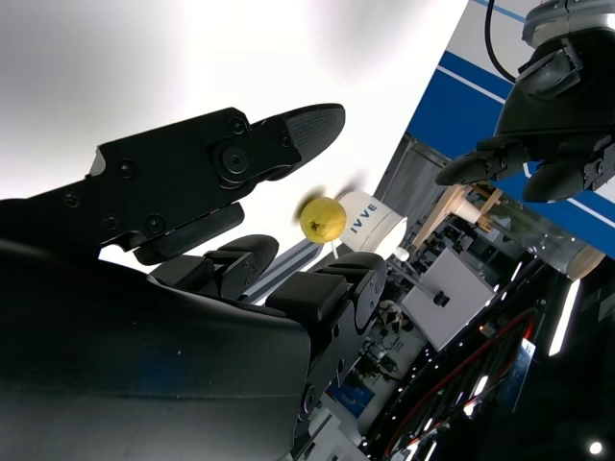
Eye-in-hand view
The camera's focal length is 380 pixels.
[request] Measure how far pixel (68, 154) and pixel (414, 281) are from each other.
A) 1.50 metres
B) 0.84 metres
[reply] A) 1.50 metres
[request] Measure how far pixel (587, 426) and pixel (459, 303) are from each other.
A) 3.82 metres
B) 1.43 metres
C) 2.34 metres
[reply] C) 2.34 metres
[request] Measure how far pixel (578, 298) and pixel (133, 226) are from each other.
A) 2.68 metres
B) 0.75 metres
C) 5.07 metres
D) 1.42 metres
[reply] C) 5.07 metres
